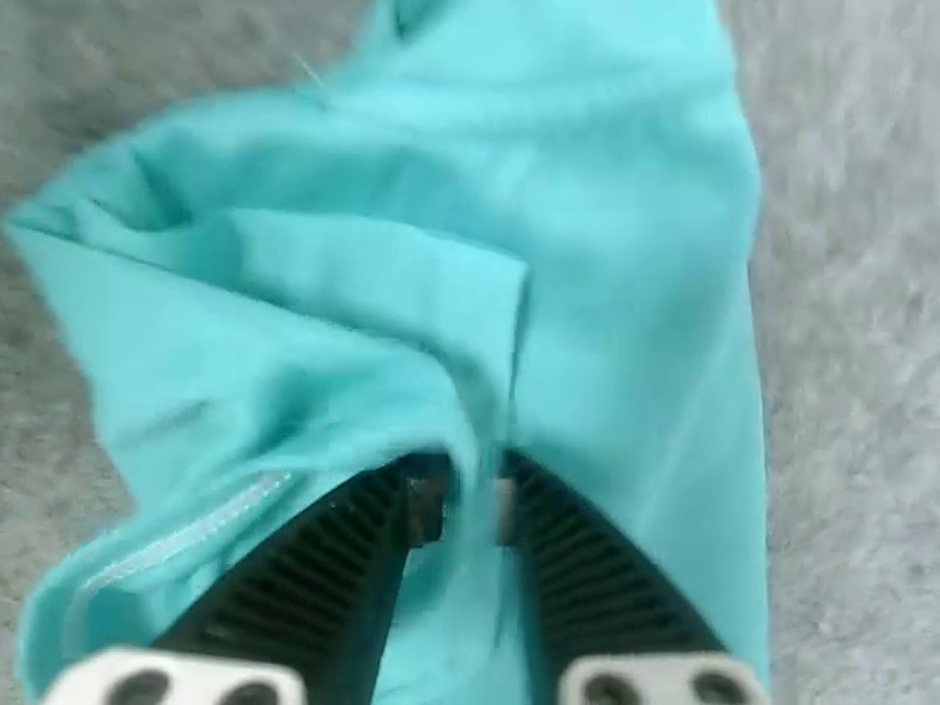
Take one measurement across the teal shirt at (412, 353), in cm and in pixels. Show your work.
Real size ≈ 13.6 cm
Opposite edges: (75, 360), (753, 346)
Size in pixels = √((753 - 75)² + (360 - 346)²) = 678 px
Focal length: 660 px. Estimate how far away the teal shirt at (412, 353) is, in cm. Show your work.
Distance = focal length × real size / size in pixels = 660 × 13.6 / 678 = 13.2 cm
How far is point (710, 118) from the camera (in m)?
0.13
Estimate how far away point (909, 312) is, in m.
0.15
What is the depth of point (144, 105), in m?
0.12
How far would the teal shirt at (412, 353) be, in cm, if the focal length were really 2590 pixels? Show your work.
Distance = focal length × real size / size in pixels = 2590 × 13.6 / 678 = 52.0 cm
